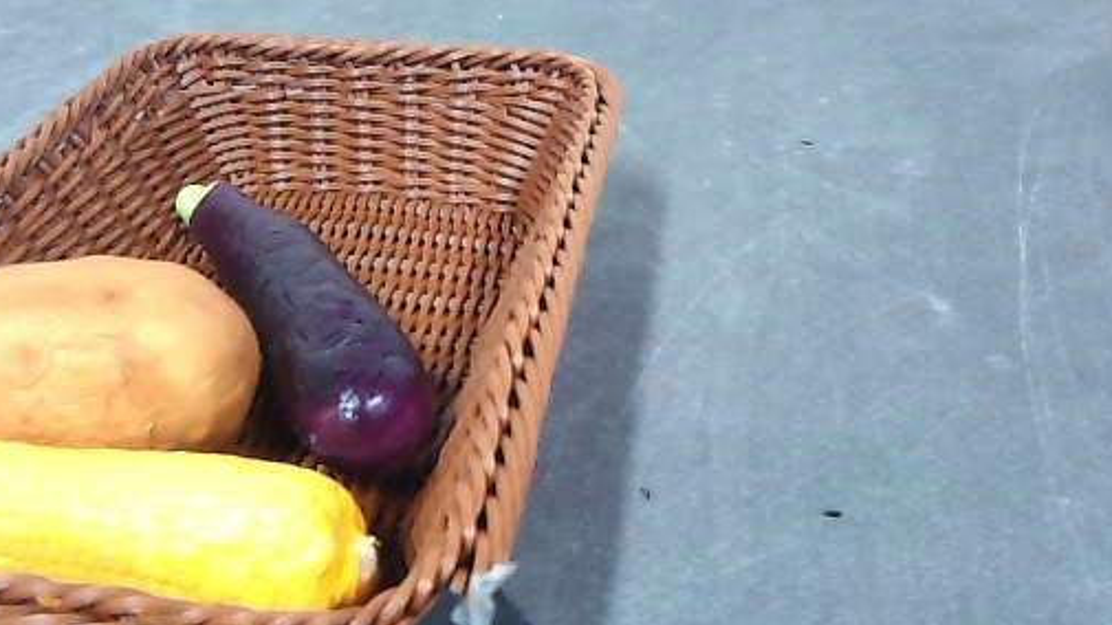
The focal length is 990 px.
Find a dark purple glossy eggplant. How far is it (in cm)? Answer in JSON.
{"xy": [311, 320], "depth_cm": 26.8}
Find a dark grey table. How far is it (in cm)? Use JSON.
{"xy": [864, 335], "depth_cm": 34.9}
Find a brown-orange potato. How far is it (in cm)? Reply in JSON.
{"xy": [84, 353], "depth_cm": 24.1}
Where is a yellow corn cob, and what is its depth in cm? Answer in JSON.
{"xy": [93, 520], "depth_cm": 21.7}
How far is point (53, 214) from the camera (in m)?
0.333
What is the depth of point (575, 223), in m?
0.294
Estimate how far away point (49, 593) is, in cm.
18.4
